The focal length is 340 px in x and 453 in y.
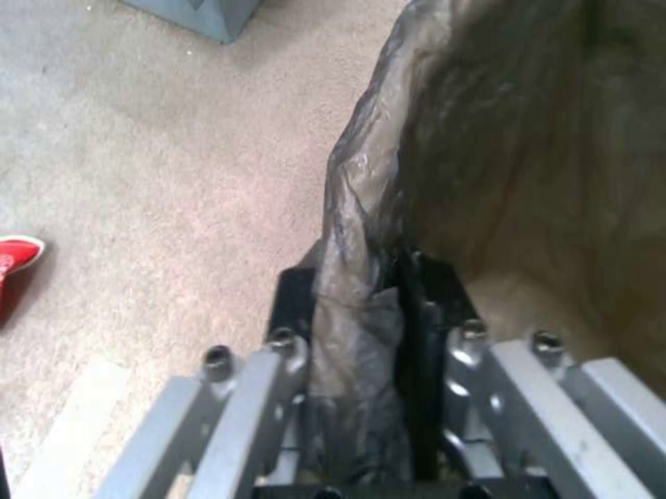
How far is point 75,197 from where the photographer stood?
41.2 centimetres

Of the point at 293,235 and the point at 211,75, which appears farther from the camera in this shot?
the point at 211,75

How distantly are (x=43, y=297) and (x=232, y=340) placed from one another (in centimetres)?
21.7

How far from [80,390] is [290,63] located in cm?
39.0

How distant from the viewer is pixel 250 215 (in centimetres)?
39.3

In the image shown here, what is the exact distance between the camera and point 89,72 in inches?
19.54

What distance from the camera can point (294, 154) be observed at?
1.391 ft

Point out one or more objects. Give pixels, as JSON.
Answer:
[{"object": "folded bag", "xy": [361, 207]}]

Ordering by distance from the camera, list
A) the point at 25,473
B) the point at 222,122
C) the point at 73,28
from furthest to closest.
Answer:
the point at 73,28 → the point at 222,122 → the point at 25,473

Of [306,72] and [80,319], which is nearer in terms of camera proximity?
[80,319]

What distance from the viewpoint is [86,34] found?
52.5cm

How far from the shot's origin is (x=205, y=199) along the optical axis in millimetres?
403

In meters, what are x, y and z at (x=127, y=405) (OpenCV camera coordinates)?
(-0.195, 0.110, 0.324)

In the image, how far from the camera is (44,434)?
31.7 centimetres

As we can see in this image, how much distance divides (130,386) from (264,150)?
0.246m

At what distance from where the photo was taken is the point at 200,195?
0.405 m

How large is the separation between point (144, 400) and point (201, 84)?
31.9cm

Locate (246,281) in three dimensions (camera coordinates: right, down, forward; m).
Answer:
(-0.090, 0.023, 0.364)
